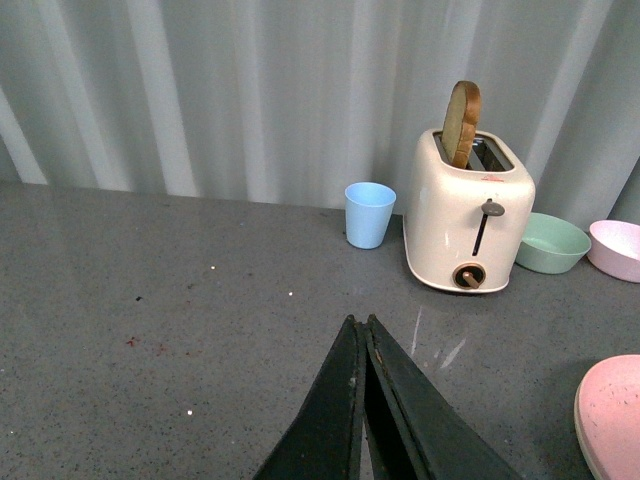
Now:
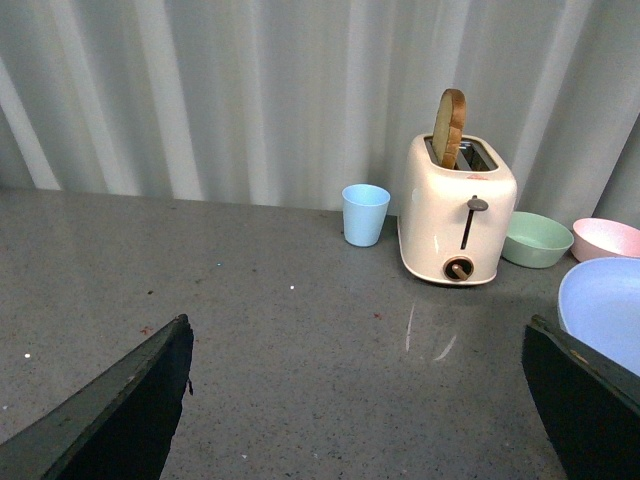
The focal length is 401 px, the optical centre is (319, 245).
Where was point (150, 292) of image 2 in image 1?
[138, 298]
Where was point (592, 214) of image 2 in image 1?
[608, 215]
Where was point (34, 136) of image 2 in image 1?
[18, 128]
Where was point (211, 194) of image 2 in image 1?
[206, 190]
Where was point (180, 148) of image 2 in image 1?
[173, 142]
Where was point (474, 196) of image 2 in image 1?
[489, 199]
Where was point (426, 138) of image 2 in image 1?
[435, 133]
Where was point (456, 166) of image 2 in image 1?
[468, 165]
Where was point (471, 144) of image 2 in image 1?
[483, 140]
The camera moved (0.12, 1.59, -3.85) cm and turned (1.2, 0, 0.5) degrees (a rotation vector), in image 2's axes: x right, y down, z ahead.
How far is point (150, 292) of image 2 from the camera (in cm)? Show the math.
Same point in image 1: (138, 298)
Lens distortion: small
Corrected for the turn = (138, 298) rotated by (-1.2, 0, -0.5) degrees = (138, 308)
Shift in y = 308 − 292 = 16 px
Pixels from centre = 308 − 245 = 63 px
Depth = (focal length × move down − pixels from centre × move ahead) ÷ shift = (401 × 1.59 − 63 × (-3.85)) ÷ 16 = (637.59 − (-242.55)) ÷ 16 = 880.14 ÷ 16 = 55.0 cm
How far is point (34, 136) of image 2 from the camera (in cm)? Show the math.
Same point in image 1: (18, 128)
Lens distortion: small
Corrected for the turn = (18, 128) rotated by (-1.2, 0, -0.5) degrees = (19, 140)
Shift in x = 19 − 34 = -15 px
Pixels from centre = 19 − 319 = -300 px
Depth = (focal length × move right − pixels from centre × move ahead) ÷ shift = (401 × 0.12 − (-300) × (-3.85)) ÷ (-15) = (48.12 − 1155) ÷ (-15) = -1106.88 ÷ (-15) = 73.8 cm
